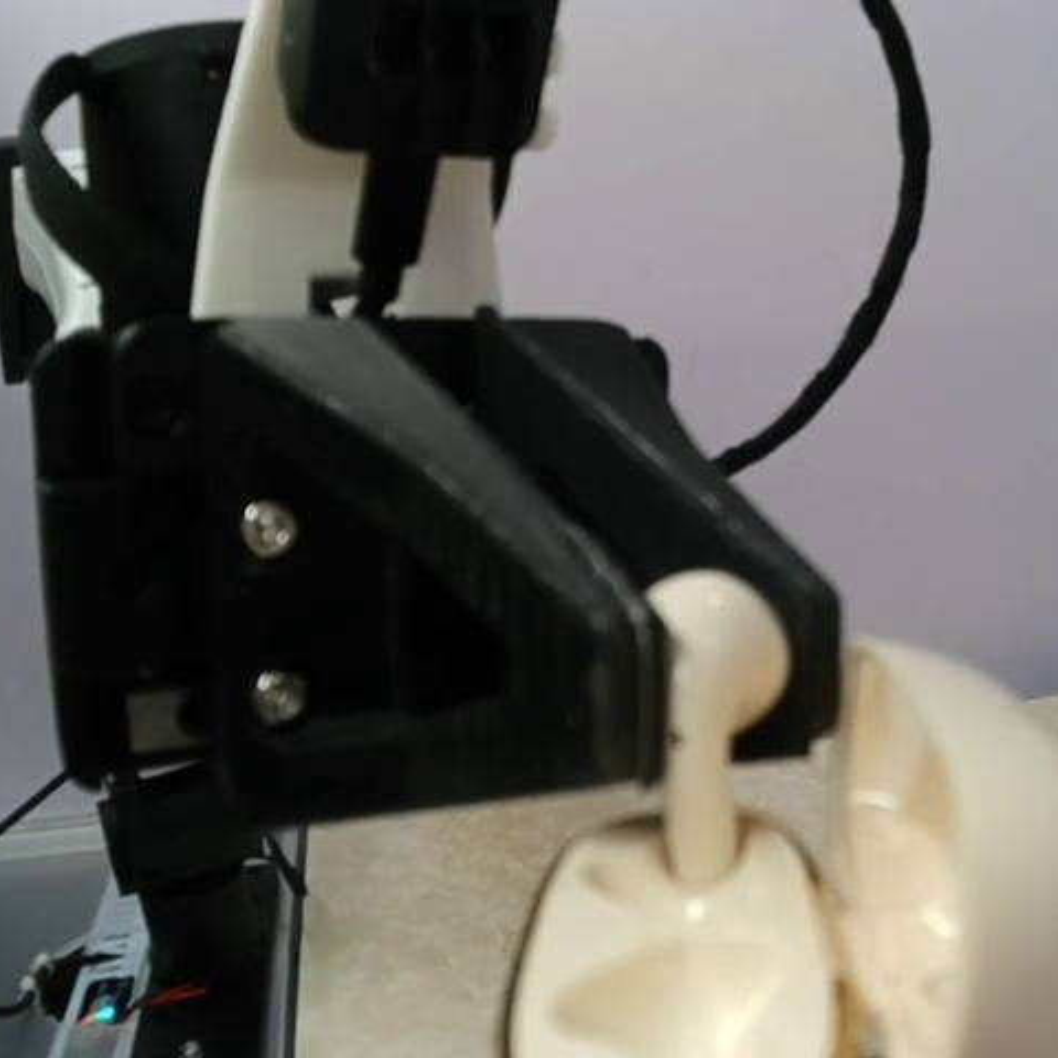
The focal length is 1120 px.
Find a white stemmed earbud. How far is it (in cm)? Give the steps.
Position in the image: (732, 660)
Opposite edges: (717, 573), (733, 865)
Span in pixels = sqrt((733 - 717)^2 + (865 - 573)^2) = 292 px
Real span ≈ 2.6 cm
Depth = focal length * real span / span in pixels = 1120 * 2.6 / 292 = 10.0 cm
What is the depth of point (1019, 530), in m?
0.93
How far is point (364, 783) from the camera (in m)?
0.12
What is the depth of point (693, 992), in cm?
8.8
